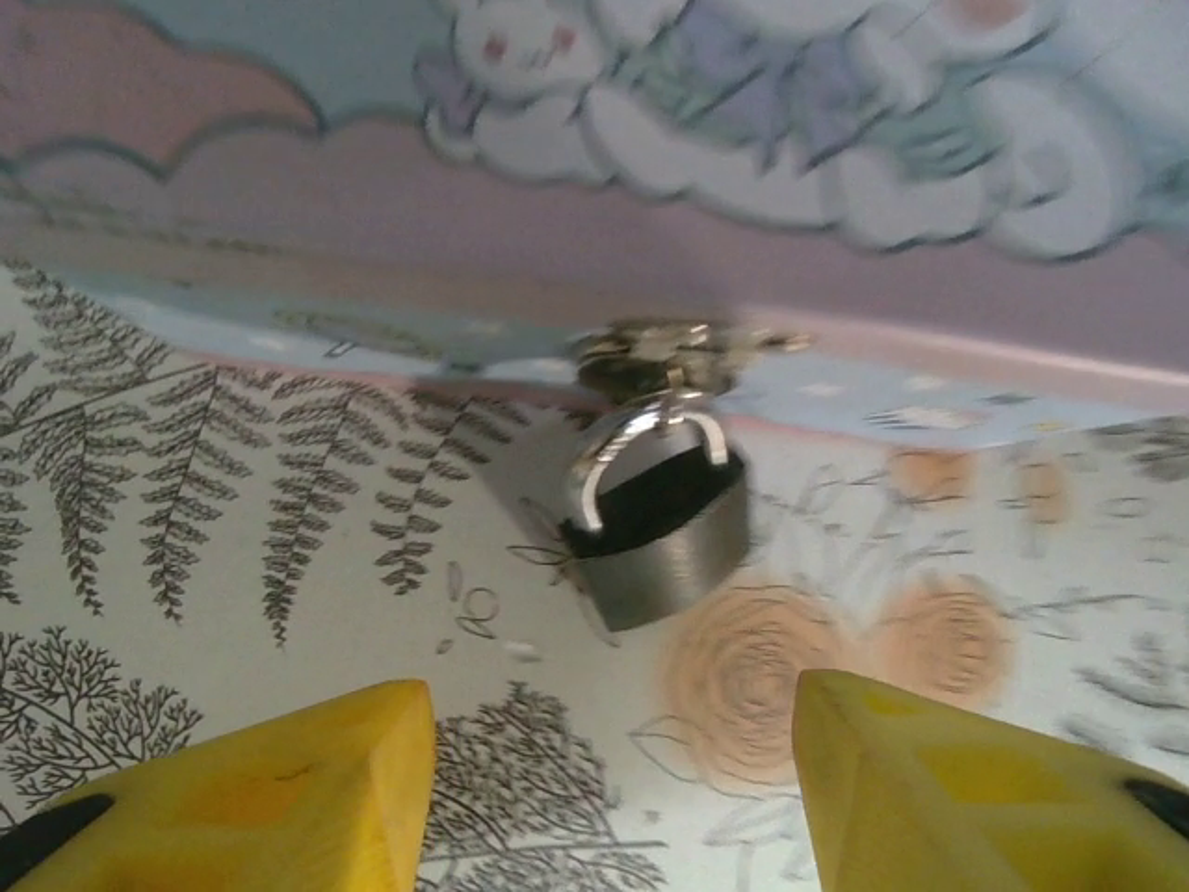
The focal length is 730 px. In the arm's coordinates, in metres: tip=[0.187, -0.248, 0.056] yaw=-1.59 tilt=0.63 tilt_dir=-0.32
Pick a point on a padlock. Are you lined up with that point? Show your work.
Padlock: at (654, 530)
Spot straight below the gripper: (565, 663)
Error right in the image: about 0.009 m
Error up in the image: about 0.023 m
Image right, in the arm's axes = (cos(yaw), sin(yaw)) = (cos(-1.59), sin(-1.59)) = (-0.019, -1.000)
Image up, in the arm's axes = (-sin(yaw), cos(yaw)) = (1.000, -0.019)
Move = error right * image right + error up * image up = 0.009 * (-0.019, -1.000) + 0.023 * (1.000, -0.019) = (0.023, -0.009) m
Target = tip + move = (0.187, -0.248) + (0.023, -0.009) = (0.210, -0.257) m
Distance to move = sqrt(0.023^2 + (-0.009)^2) = 0.025 m
Lined up (within 0.02 m)? 0.025 >= 0.02, so no
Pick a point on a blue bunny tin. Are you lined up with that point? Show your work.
Blue bunny tin: at (781, 114)
Spot straight below the gripper: (565, 663)
Error right in the image: about 0.010 m
Error up in the image: about 0.063 m
Image right, in the arm's axes = (cos(yaw), sin(yaw)) = (cos(-1.59), sin(-1.59)) = (-0.019, -1.000)
Image up, in the arm's axes = (-sin(yaw), cos(yaw)) = (1.000, -0.019)
Move = error right * image right + error up * image up = 0.010 * (-0.019, -1.000) + 0.063 * (1.000, -0.019) = (0.063, -0.011) m
Target = tip + move = (0.187, -0.248) + (0.063, -0.011) = (0.250, -0.259) m
Distance to move = sqrt(0.063^2 + (-0.011)^2) = 0.064 m
Lined up (within 0.02 m)? 0.064 >= 0.02, so no
